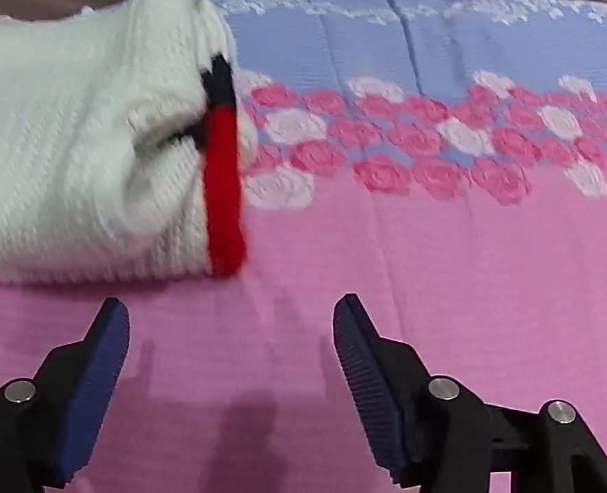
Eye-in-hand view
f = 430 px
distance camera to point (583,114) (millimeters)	292
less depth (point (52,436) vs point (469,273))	point (52,436)
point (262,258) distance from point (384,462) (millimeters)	129
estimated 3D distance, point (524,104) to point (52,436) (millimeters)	346
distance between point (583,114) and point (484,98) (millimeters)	103
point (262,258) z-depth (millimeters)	195
